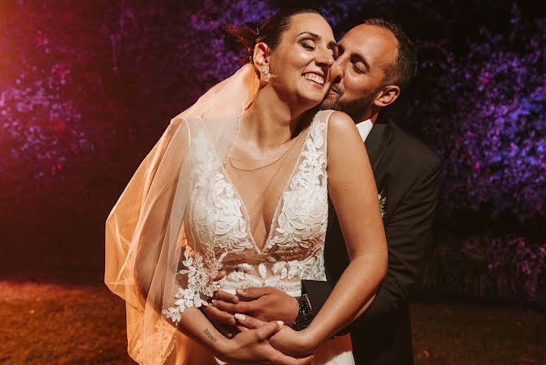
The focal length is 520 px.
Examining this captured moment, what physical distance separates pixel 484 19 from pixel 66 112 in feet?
23.0

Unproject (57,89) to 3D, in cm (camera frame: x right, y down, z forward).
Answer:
(-355, -153, 872)

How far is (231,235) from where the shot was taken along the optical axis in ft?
6.20

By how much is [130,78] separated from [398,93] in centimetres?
663

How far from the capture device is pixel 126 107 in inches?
348

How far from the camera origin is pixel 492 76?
27.0 feet

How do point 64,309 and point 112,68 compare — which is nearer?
point 64,309

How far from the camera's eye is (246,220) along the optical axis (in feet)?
6.29

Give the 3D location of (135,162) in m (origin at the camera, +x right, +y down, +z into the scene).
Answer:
(-2.41, -0.35, 9.21)

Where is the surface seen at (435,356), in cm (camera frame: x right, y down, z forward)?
(180, 193, 577)

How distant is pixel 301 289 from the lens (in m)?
1.95

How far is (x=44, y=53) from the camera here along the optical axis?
8.54 metres

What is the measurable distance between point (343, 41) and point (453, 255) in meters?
6.33

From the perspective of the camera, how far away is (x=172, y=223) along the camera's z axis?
1.92 metres

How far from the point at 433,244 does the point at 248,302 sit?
24.7 ft

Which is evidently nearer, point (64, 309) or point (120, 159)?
point (64, 309)

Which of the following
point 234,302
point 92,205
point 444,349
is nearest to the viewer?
point 234,302

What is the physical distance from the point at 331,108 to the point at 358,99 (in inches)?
6.1

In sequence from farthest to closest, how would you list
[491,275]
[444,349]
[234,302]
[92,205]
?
1. [92,205]
2. [491,275]
3. [444,349]
4. [234,302]

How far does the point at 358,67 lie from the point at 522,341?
5.04m

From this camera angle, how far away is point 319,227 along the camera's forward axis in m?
1.91

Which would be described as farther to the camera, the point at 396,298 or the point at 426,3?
the point at 426,3

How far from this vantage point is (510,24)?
27.3ft
